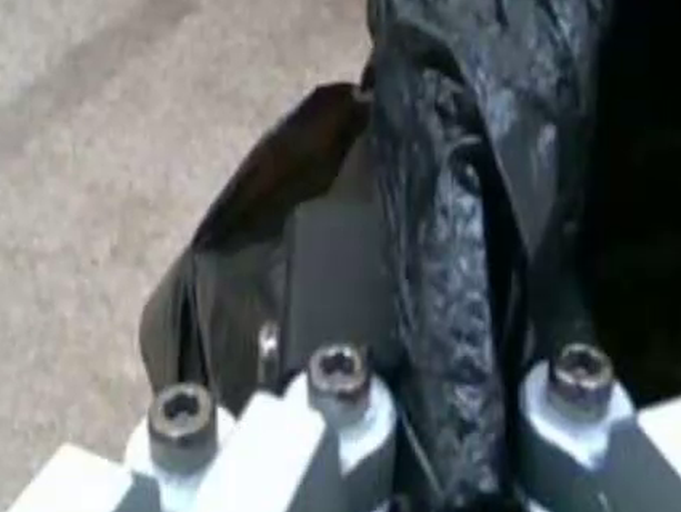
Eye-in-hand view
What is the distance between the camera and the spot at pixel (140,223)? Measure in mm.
600 millimeters
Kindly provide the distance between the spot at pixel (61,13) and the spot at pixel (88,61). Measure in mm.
68 millimeters
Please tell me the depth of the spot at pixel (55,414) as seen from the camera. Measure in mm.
490 millimeters
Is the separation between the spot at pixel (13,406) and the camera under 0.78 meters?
yes
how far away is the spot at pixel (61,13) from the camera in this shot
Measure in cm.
74.3 centimeters
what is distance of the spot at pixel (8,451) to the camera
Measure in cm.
47.0 centimeters
